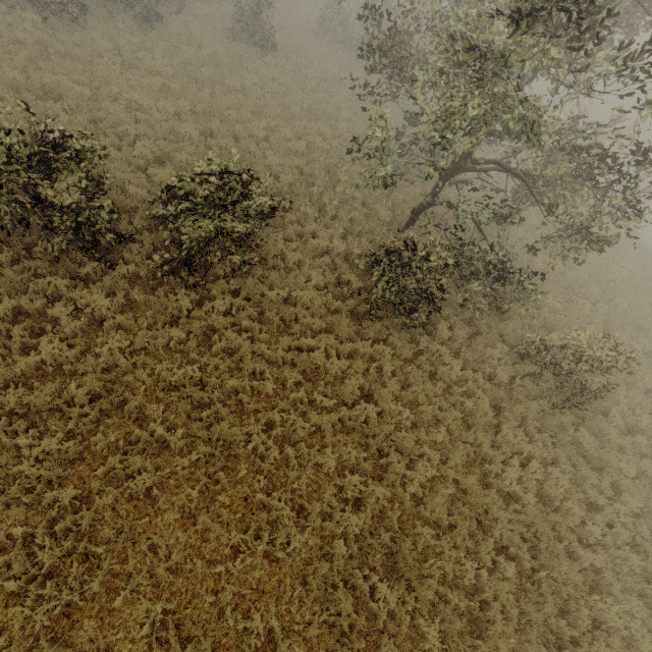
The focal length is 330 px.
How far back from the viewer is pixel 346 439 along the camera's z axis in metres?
7.45

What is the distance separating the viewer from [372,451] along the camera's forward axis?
7.24 meters

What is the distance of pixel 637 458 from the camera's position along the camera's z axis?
9898 mm

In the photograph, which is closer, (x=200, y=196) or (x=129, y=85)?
(x=200, y=196)

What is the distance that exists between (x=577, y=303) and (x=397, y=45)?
1260 cm

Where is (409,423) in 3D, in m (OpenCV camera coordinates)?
(1.95, 2.28, 7.64)

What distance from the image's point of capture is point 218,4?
74.2ft

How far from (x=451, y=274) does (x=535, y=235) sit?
9933mm

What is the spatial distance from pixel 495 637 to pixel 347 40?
33.5 m

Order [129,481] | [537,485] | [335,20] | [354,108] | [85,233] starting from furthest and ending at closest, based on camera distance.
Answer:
[335,20] > [354,108] > [537,485] > [85,233] > [129,481]

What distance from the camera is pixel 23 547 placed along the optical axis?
4809 millimetres

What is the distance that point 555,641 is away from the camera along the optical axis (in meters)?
6.43

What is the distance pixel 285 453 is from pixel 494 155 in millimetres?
25399

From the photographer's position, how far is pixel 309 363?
25.6 ft

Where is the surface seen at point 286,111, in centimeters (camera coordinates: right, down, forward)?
(-182, -996, 1514)

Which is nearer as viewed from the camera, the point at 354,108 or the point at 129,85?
the point at 129,85

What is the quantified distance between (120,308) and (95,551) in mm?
4609

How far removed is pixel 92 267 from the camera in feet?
23.8

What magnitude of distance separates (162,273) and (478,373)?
902cm

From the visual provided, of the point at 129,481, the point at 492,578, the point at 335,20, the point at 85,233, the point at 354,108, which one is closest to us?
the point at 129,481

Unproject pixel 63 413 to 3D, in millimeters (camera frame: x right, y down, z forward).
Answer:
(-4784, 1589, 5945)

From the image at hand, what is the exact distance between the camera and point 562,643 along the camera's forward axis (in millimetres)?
6285

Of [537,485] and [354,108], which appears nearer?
[537,485]
